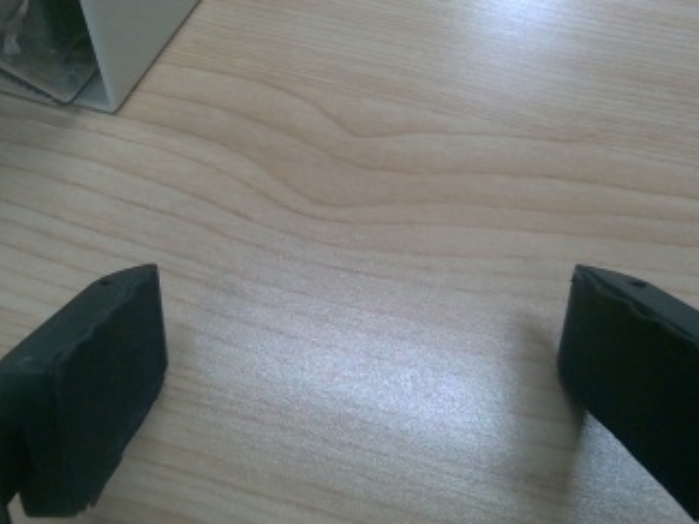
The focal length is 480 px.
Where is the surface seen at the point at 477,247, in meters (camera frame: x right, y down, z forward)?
(0.031, -0.003, 0.118)

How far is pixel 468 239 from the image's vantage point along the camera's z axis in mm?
119

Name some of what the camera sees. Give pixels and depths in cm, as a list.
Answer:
- organizer (129,42): 12.7 cm

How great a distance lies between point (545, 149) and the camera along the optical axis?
134 mm

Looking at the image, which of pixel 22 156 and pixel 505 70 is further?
pixel 505 70

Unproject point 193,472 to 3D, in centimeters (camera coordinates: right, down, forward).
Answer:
(-3.1, 4.1, 9.1)

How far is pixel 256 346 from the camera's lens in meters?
0.10

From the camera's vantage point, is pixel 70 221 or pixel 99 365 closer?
pixel 99 365

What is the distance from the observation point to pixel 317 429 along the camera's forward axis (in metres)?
0.10

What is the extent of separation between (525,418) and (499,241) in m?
0.04

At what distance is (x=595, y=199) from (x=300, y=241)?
0.08 metres

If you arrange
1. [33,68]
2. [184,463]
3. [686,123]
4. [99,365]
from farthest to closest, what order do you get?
1. [686,123]
2. [33,68]
3. [184,463]
4. [99,365]

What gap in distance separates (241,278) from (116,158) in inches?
2.02

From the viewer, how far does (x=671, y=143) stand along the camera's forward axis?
137 mm

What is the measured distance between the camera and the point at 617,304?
7.8cm

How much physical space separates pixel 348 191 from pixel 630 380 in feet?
0.24

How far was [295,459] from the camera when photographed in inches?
3.69

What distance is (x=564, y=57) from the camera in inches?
5.93
